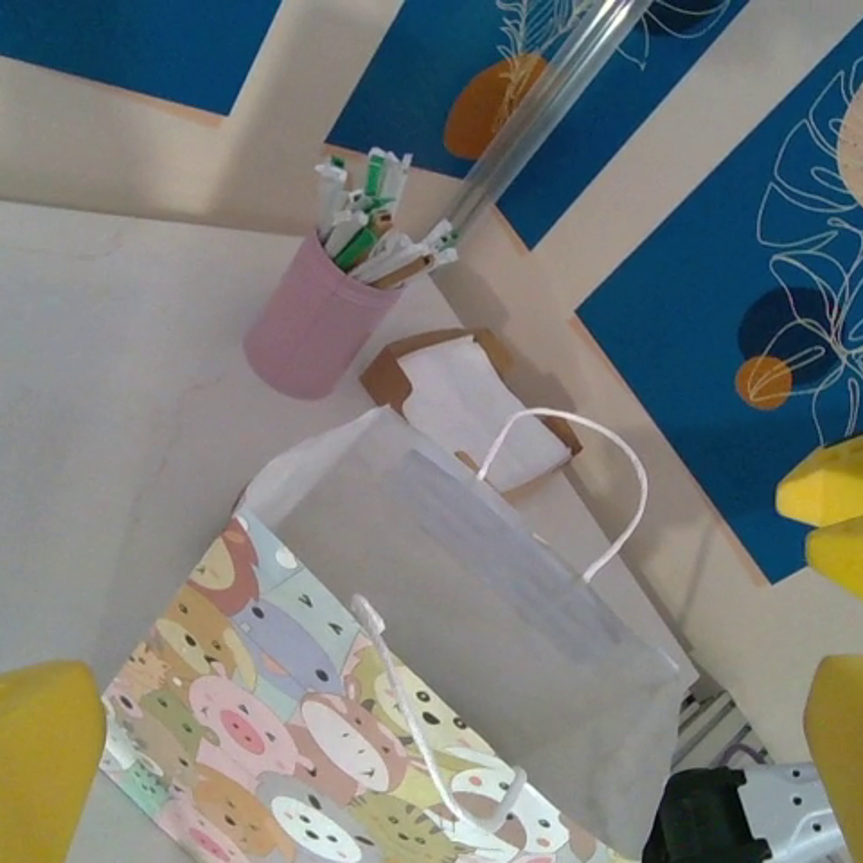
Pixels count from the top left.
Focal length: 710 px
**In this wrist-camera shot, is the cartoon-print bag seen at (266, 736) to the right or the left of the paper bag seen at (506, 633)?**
left

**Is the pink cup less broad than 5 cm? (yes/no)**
no

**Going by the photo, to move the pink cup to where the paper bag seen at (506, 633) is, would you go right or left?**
right

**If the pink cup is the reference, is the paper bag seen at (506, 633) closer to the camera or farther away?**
closer

